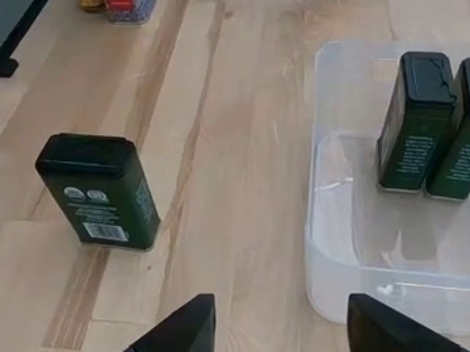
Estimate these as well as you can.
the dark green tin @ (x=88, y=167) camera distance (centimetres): 25
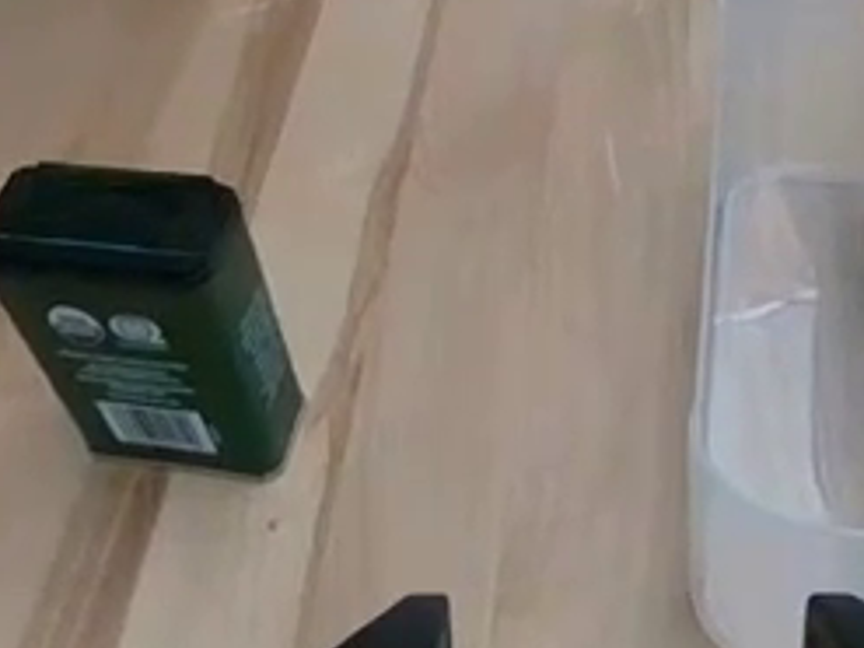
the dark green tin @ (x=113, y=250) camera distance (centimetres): 25
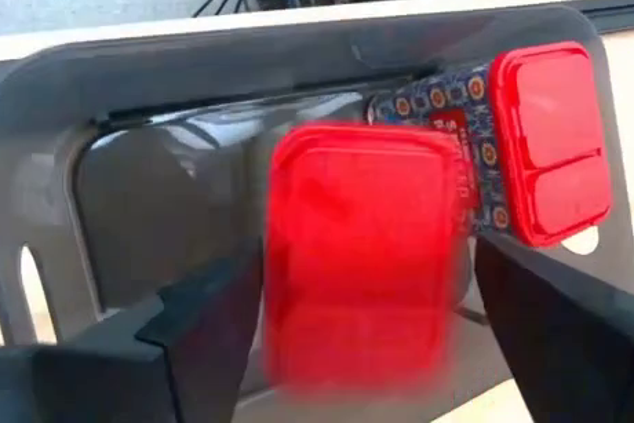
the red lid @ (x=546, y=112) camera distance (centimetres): 14
